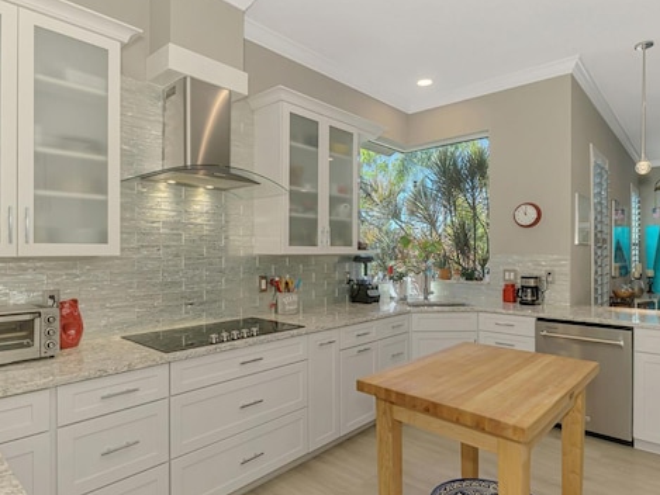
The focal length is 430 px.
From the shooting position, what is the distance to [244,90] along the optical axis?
2727 mm

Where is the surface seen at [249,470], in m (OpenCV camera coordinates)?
(-0.44, 1.21, 2.32)

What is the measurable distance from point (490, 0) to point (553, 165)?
1544 mm

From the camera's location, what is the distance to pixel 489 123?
4.09 meters

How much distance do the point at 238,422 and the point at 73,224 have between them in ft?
4.22

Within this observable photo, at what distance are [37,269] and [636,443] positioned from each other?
385cm

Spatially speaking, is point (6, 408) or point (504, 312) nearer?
point (6, 408)

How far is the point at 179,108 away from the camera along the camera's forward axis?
248 cm

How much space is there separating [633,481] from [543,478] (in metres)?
0.53

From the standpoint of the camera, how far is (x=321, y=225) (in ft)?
10.8

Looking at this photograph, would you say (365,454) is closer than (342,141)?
Yes

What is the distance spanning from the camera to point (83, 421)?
5.60 feet

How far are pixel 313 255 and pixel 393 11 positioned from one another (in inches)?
71.0

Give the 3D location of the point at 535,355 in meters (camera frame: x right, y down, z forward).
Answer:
(0.96, 0.51, 2.02)

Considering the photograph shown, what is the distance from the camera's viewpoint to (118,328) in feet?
7.78

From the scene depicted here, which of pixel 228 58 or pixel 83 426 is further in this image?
pixel 228 58

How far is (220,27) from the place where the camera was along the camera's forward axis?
2624mm

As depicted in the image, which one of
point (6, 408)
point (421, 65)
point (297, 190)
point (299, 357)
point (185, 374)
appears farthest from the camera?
point (421, 65)

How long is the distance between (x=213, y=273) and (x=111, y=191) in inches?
35.7

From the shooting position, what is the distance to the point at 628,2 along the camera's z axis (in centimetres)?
280

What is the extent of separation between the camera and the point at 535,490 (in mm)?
2450

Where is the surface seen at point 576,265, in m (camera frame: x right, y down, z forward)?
(2.12, 0.15, 3.74)

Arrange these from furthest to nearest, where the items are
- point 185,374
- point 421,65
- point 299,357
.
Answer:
1. point 421,65
2. point 299,357
3. point 185,374
